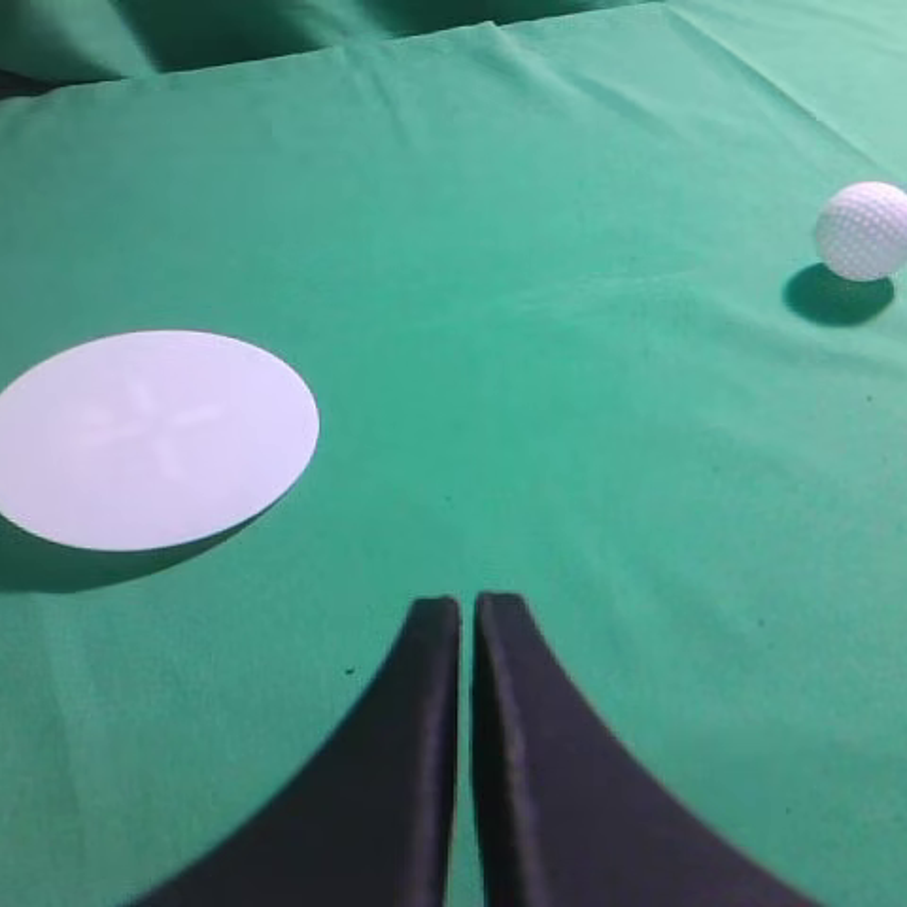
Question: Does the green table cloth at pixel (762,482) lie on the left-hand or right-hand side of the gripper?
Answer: Right, as far as I can tell.

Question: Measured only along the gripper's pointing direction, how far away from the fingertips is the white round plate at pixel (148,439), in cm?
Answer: 20.9 cm from the fingertips.

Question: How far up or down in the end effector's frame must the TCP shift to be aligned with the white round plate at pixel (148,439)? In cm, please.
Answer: It's 5.4 cm down.

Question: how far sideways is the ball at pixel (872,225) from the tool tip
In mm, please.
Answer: I'd say 160 mm right.

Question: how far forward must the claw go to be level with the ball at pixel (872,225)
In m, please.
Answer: Approximately 0.270 m.

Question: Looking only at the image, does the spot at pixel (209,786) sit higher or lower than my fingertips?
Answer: In the image, the spot at pixel (209,786) appears lower than the fingertips.

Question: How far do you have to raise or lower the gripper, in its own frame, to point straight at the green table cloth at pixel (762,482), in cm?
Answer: Go 5.7 cm down.

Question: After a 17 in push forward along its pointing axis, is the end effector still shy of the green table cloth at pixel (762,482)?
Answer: no

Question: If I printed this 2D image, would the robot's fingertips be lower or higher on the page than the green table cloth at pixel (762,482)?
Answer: The robot's fingertips are lower in the 2D image.

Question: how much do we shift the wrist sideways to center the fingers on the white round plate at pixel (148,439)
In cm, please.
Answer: 11.4 cm left, roughly.

